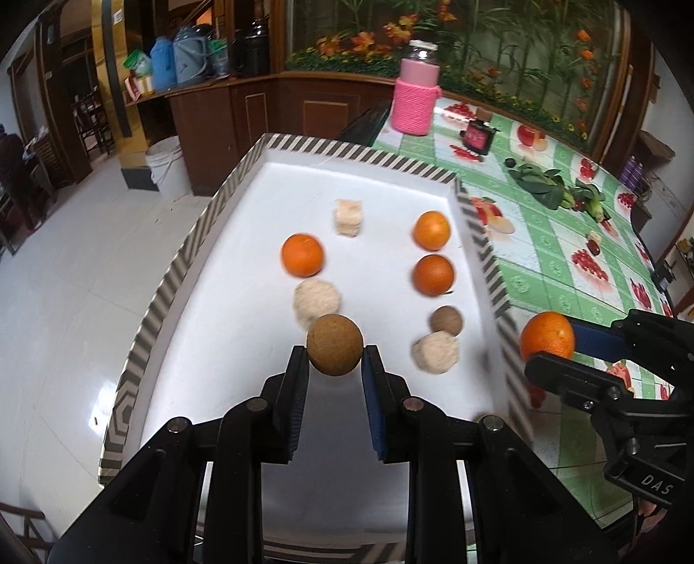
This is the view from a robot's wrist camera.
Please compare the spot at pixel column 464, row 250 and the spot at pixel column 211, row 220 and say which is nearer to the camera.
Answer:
the spot at pixel column 211, row 220
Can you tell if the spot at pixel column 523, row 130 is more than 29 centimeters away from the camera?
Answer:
yes
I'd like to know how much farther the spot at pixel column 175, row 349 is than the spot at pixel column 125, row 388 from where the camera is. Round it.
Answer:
5 centimeters
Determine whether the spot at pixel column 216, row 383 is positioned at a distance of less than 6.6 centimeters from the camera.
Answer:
no
